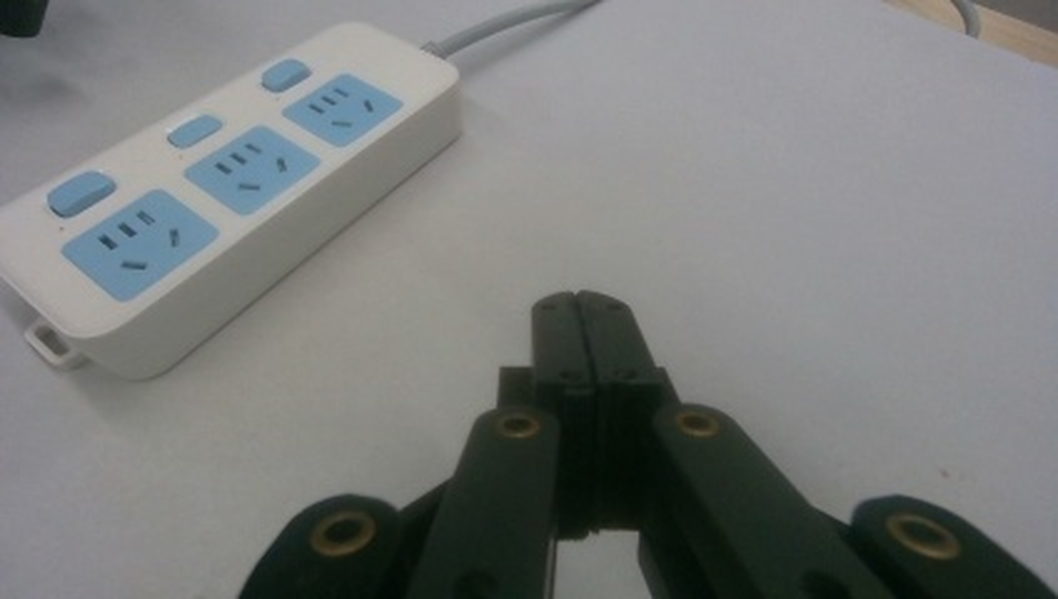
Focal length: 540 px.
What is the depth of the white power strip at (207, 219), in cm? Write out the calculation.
Physical size ~ 15.7 cm
Endpoints: (42, 310), (456, 85)
Apparent size = sqrt((456 - 42)**2 + (310 - 85)**2) = 471 px
Distance = focal length * physical size / apparent size = 540 * 15.7 / 471 = 18.0 cm
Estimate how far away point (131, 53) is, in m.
0.269
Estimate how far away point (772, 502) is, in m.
0.057
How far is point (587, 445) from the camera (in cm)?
8.1
